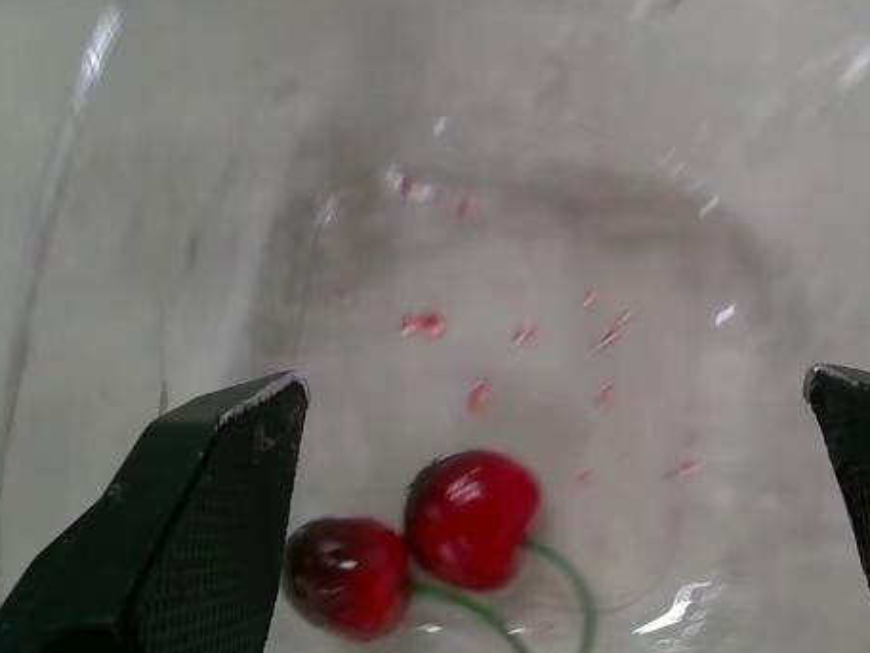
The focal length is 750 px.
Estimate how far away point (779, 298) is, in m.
0.185
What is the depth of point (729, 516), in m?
0.175
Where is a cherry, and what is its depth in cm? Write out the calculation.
Pixel: (346, 564)
Endpoints: (345, 518), (345, 634)
Size in pixels = 634 - 518 = 116 px
Physical size: about 2.4 cm
Distance from the camera = focal length * physical size / size in pixels = 750 * 2.4 / 116 = 15.5 cm
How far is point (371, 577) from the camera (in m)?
0.157
